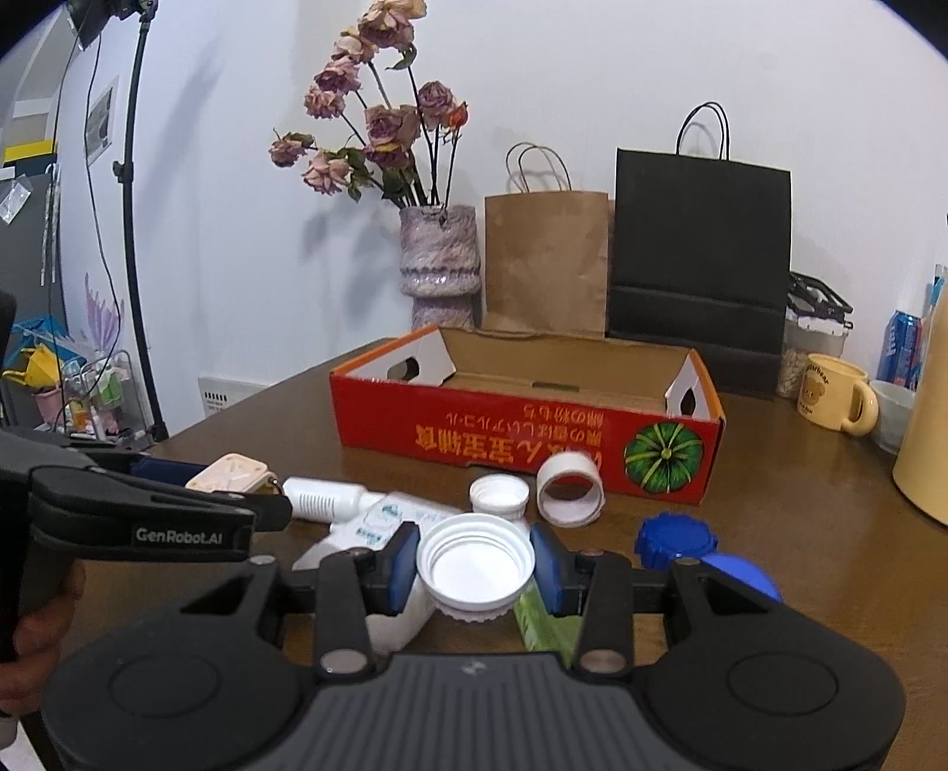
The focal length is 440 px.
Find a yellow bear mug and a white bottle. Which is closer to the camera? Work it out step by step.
Yellow bear mug: at (837, 400), depth ~ 41.9 cm
White bottle: at (324, 502), depth ~ 28.4 cm
Compare the depths: 28.4 < 41.9
Answer: white bottle
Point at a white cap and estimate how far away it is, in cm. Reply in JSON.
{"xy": [475, 560], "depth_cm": 13.2}
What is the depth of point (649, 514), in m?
0.304
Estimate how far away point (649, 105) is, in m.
0.526
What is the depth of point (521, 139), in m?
0.630
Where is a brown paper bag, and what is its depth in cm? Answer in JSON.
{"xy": [544, 242], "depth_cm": 63.5}
